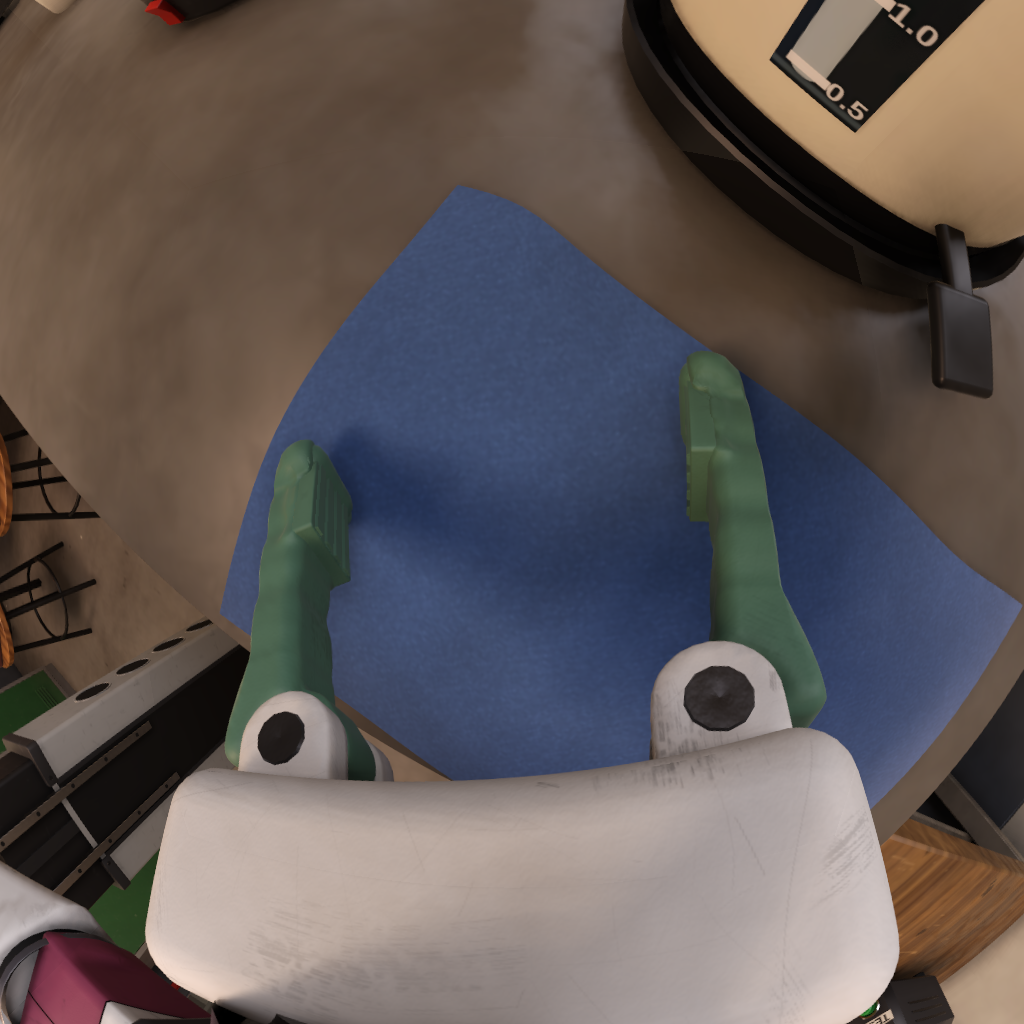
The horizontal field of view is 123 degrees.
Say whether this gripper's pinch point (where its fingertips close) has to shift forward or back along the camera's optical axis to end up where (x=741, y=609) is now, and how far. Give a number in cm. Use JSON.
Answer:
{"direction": "back", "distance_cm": 7.0}

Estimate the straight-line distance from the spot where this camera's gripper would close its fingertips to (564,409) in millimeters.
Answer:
20

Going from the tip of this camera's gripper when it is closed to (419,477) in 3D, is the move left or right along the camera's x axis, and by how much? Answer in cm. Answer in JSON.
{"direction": "left", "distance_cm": 2.5}

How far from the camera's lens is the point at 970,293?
78 mm

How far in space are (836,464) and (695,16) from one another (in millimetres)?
143

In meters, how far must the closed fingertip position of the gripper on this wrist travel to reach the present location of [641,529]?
0.051

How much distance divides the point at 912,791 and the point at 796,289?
0.237 m

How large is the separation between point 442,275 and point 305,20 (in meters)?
0.161

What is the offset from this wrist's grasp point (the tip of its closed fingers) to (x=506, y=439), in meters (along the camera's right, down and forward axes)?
(0.002, 0.001, 0.006)

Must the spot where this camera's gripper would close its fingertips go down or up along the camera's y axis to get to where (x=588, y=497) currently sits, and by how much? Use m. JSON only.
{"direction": "down", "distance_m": 0.018}

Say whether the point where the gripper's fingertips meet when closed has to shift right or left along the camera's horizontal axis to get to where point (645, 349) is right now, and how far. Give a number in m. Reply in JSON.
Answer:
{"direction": "right", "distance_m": 0.042}

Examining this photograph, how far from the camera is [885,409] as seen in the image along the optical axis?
4.89 inches

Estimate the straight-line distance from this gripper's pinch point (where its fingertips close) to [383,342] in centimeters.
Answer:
4.8

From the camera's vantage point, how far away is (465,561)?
0.149 meters

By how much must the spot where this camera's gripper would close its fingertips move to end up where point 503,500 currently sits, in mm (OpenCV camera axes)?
(1, 19, 10)

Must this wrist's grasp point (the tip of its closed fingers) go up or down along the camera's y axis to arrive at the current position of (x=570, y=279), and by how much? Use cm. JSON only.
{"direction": "up", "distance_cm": 4.6}

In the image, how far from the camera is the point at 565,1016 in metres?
0.023

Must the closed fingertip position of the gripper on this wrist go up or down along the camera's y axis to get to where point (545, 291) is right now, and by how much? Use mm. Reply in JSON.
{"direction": "up", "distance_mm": 42}

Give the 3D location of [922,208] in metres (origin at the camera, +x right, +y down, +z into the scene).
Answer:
(0.109, -0.081, 0.075)

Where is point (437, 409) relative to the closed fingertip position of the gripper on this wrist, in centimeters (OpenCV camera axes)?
(-1.9, -0.8, 0.7)
